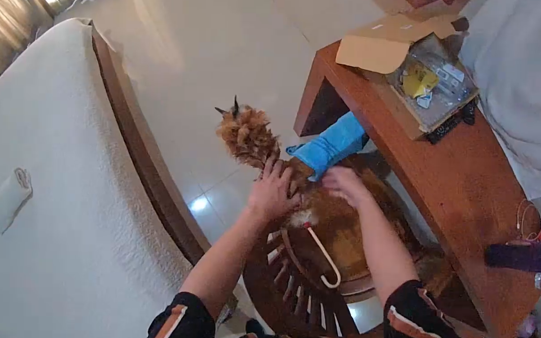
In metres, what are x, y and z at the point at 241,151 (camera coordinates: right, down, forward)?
(-0.065, -0.039, 0.607)

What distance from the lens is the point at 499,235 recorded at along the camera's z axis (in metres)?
0.599

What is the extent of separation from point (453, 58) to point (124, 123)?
133.8 centimetres

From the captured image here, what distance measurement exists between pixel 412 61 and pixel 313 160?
39.9 centimetres

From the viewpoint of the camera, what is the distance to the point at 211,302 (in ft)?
1.256

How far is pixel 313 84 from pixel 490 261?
78.8cm

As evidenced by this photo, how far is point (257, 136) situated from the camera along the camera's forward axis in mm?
600

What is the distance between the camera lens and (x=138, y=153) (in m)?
1.136

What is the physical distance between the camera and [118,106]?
3.956 feet

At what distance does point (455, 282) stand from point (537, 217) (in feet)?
1.324

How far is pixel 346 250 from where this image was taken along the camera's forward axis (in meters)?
0.998

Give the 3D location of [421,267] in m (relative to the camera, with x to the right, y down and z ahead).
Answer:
(0.420, 0.290, 0.662)

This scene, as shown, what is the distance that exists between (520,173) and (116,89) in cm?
182.8

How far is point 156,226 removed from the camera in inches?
38.24

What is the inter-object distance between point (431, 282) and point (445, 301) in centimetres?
8.9

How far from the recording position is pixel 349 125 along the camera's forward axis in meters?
0.698

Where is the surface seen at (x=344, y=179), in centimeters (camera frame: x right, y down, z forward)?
(16.3, 2.5, 59.2)

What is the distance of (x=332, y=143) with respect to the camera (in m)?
0.682
